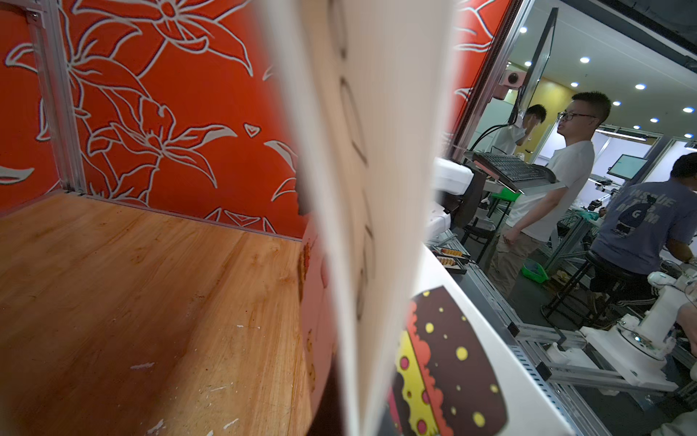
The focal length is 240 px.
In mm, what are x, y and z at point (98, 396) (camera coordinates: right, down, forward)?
(-334, 229, 321)

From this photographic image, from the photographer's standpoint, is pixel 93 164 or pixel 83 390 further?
pixel 93 164

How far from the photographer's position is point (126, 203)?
2.397 feet

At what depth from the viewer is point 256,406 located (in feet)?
1.187

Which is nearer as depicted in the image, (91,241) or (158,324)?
(158,324)

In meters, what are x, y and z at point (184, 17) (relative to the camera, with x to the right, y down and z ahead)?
(-0.385, -0.413, 0.557)

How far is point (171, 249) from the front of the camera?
1.865ft

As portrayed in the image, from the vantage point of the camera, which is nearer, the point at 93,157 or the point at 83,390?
the point at 83,390

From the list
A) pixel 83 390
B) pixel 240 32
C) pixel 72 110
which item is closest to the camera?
pixel 83 390

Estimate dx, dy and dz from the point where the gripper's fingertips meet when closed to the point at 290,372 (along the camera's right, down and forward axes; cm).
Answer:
(-10.6, 20.8, 32.2)

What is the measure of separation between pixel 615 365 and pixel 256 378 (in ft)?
2.884

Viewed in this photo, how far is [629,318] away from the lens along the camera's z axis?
0.659 metres

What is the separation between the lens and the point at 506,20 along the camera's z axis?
604 millimetres

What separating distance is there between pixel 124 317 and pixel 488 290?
93.6cm

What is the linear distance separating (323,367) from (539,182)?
849 millimetres

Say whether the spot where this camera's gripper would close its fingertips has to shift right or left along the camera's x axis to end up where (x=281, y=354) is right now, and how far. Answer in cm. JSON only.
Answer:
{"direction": "left", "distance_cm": 12.7}

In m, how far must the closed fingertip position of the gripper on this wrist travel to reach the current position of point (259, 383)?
0.390

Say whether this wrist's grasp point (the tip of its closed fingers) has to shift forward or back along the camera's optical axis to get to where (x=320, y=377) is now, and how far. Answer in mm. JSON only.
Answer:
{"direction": "forward", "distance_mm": 18}

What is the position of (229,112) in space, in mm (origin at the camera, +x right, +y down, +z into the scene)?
(-330, -246, 652)

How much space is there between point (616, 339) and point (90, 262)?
4.147ft

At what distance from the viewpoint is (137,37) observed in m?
0.566

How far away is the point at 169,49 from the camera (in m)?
0.581

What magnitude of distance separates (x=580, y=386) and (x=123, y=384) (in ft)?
3.095

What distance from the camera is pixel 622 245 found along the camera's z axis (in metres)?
1.992

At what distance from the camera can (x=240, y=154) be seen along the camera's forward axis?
703 mm

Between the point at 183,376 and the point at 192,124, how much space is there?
1.857 feet

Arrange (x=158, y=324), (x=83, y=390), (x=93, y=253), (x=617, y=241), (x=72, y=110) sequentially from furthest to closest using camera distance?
(x=617, y=241) > (x=72, y=110) > (x=93, y=253) > (x=158, y=324) > (x=83, y=390)
